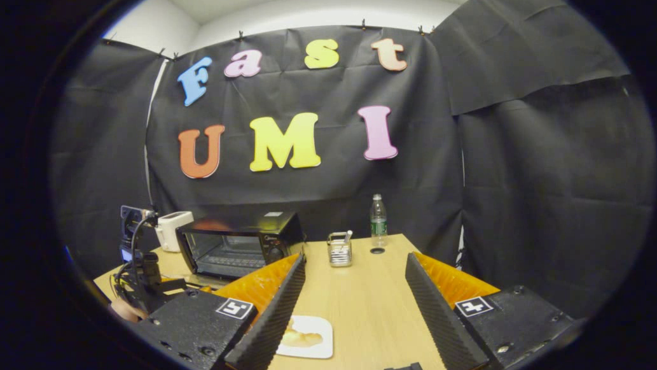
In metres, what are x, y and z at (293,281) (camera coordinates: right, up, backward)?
(-0.025, -0.073, -0.122)

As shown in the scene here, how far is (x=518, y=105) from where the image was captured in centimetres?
45.3

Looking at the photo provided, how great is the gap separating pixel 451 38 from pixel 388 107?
700 mm

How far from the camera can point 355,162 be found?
3.150 feet

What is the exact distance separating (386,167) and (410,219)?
319 mm

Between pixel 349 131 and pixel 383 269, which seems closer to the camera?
pixel 383 269

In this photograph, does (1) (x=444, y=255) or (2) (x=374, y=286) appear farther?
(1) (x=444, y=255)

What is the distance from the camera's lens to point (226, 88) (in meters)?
0.976

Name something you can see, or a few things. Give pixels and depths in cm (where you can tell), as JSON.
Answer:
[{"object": "oven", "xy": [239, 244], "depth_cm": 66.9}, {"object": "metal basket", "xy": [340, 249], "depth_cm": 62.3}, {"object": "plate", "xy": [307, 337]}]

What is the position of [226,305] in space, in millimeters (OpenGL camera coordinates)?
(-50, -64, -70)

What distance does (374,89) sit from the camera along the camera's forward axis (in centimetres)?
97.6

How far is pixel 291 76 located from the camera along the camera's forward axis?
98.2 cm

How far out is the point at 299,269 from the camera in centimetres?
13.8

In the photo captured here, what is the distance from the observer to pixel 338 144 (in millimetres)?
977

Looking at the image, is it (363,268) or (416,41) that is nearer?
(363,268)

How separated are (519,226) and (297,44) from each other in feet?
5.194

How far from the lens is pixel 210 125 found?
97.6 centimetres

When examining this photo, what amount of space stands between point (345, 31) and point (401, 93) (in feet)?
2.173
